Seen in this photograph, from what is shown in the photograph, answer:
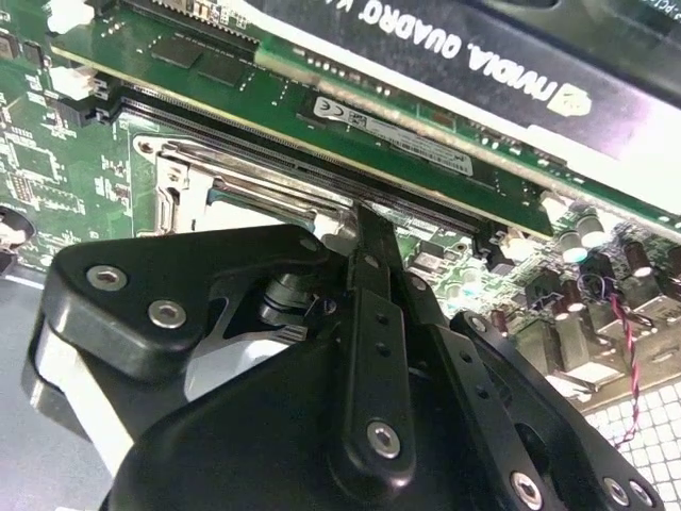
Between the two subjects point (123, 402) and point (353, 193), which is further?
point (353, 193)

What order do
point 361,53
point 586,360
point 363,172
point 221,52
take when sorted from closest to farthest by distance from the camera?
point 361,53
point 221,52
point 363,172
point 586,360

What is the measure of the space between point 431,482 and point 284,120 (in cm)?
8.5

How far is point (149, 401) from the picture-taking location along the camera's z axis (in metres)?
0.067

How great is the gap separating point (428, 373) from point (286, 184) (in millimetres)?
93

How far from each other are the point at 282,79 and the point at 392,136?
3.4cm

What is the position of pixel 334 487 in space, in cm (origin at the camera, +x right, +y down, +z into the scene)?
(-0.1, 3.4, 6.0)

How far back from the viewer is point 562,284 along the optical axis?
0.585 feet

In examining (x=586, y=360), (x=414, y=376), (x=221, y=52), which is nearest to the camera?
(x=414, y=376)

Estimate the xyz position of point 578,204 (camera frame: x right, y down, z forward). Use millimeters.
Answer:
(85, -17, 148)

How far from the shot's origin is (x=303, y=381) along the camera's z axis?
7.6 cm

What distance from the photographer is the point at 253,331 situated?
10.4 centimetres

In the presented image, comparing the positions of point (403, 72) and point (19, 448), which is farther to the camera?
point (19, 448)

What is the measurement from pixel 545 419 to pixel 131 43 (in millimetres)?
133

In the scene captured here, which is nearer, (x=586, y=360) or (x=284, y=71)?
(x=284, y=71)

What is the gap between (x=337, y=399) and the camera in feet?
0.228

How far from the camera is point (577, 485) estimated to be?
0.255ft

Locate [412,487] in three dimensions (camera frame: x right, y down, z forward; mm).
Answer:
(11, 37, 65)

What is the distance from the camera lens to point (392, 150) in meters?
0.115

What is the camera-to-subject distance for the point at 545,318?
0.201 metres

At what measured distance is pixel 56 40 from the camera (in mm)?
95

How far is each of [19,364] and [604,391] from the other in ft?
0.906

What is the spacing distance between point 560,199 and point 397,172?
54 mm
